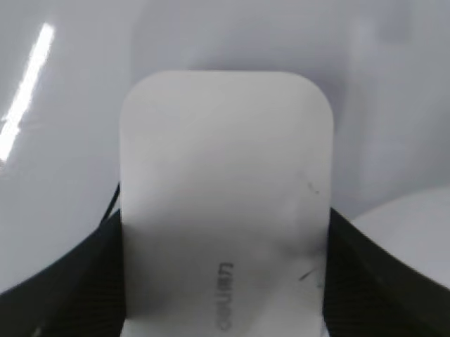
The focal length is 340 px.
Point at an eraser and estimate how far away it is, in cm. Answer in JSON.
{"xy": [225, 182], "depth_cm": 9.8}
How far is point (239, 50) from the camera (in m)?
0.13
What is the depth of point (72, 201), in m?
0.15
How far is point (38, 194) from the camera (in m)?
0.15
